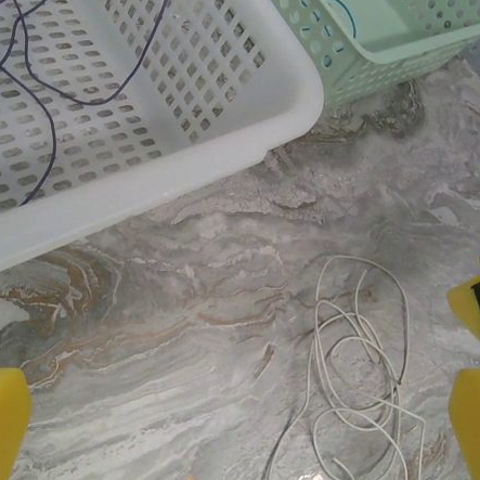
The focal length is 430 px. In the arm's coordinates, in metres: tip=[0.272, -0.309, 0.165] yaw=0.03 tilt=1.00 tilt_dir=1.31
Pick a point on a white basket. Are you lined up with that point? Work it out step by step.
White basket: at (225, 87)
Spot straight below the gripper: (119, 428)
Error right in the picture: about 0.026 m
Error up in the picture: about 0.179 m
Picture right, in the arm's axes = (cos(yaw), sin(yaw)) = (cos(0.03), sin(0.03)) = (1.000, 0.030)
Picture up, in the arm's axes = (-sin(yaw), cos(yaw)) = (-0.030, 1.000)
Move = error right * picture right + error up * picture up = 0.026 * (1.000, 0.030) + 0.179 * (-0.030, 1.000) = (0.021, 0.180) m
Goal = tip + move = (0.272, -0.309) + (0.021, 0.180) = (0.293, -0.129) m
Distance to move = sqrt(0.021^2 + 0.180^2) = 0.181 m
Lined up (within 0.02 m)? 0.181 >= 0.02, so no
